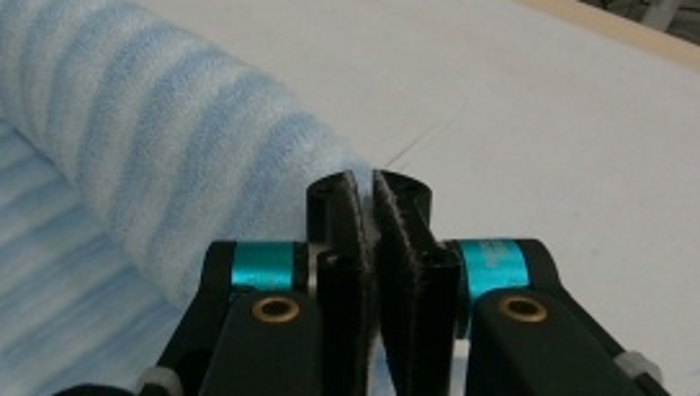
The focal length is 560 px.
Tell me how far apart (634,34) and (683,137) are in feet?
0.323

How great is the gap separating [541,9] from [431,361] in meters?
0.326

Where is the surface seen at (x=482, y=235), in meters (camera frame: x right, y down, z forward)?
(0.050, 0.014, 0.219)

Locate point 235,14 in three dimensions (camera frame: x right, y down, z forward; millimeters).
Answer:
(-66, -106, 318)

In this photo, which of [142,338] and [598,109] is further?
[598,109]

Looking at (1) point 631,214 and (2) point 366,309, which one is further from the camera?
(1) point 631,214

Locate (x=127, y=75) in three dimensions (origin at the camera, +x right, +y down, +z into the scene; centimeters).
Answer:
(-6.8, -3.7, 16.6)

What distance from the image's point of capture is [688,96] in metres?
0.298

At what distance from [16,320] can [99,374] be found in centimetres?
3.6

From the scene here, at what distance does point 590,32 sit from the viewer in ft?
1.107

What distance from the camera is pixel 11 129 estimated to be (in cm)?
23.4

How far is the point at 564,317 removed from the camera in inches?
2.68

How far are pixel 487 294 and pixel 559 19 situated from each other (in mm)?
316

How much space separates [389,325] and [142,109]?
0.365 feet

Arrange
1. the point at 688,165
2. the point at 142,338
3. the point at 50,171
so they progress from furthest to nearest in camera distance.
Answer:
the point at 688,165 > the point at 50,171 > the point at 142,338

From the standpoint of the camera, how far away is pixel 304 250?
0.083m

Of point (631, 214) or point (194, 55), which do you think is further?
point (631, 214)

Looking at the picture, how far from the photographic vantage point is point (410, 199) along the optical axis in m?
0.097

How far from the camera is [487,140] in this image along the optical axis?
25.8cm

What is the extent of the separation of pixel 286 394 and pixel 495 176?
0.664ft

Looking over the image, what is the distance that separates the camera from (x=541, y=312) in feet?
0.228

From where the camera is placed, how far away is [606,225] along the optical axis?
22.9 cm

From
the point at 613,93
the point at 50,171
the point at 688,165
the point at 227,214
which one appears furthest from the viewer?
the point at 613,93
